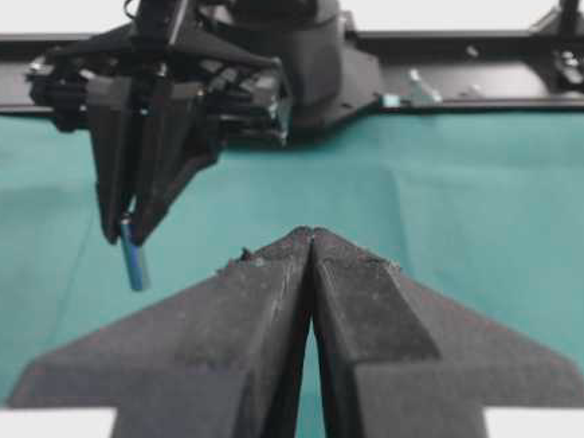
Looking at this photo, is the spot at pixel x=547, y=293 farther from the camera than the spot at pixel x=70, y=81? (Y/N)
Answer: Y.
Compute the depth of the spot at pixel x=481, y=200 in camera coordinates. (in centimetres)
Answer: 60.5
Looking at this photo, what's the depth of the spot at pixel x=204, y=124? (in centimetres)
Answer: 40.3
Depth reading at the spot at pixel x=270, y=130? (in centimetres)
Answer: 43.2
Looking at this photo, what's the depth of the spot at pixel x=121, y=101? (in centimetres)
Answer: 36.6
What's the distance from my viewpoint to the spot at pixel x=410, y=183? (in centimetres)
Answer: 62.5
